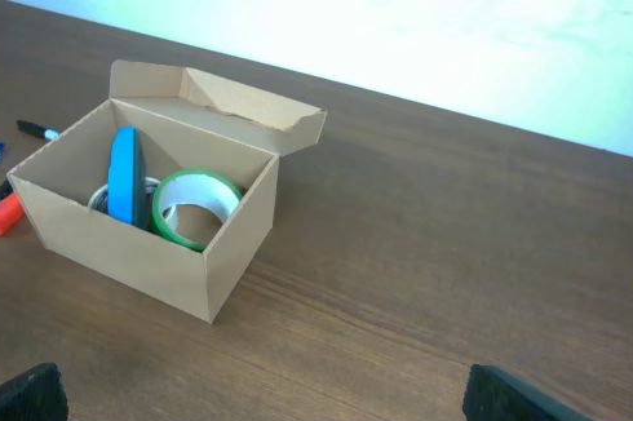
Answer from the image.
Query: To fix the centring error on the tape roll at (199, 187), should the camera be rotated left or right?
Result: left
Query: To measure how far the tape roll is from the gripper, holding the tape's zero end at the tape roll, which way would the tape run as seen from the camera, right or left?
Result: right
